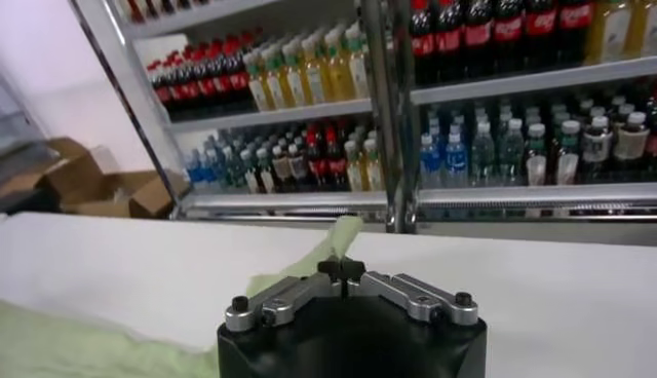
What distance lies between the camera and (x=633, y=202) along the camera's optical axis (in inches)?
34.51

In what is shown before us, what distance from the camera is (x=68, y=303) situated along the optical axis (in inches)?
15.73

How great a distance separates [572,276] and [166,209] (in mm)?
2238

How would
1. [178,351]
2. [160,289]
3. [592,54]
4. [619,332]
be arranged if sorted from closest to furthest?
[619,332], [178,351], [160,289], [592,54]

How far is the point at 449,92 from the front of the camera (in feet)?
3.071

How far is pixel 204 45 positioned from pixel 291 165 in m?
0.601

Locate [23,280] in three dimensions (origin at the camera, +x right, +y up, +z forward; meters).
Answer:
(-0.428, -0.122, 0.468)

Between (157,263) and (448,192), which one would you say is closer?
(157,263)

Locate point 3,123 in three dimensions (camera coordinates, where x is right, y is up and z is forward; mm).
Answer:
(-2386, 501, 2456)

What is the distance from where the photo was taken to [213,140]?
1531 mm

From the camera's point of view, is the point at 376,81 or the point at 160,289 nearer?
the point at 160,289

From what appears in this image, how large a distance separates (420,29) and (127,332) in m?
0.919

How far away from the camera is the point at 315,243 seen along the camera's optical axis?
38.3cm

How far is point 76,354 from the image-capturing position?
0.325 m

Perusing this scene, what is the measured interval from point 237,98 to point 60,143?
2168mm

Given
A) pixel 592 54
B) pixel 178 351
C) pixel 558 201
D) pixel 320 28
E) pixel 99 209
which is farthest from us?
pixel 99 209

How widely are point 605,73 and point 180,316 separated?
1011mm

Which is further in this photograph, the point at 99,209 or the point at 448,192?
the point at 99,209

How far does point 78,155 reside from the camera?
2470 millimetres

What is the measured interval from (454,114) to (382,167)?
30.8 cm

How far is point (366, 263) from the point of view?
13.28 inches

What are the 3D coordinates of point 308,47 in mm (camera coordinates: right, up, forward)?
(-73, 441, 1032)

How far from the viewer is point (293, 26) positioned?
4.239 ft
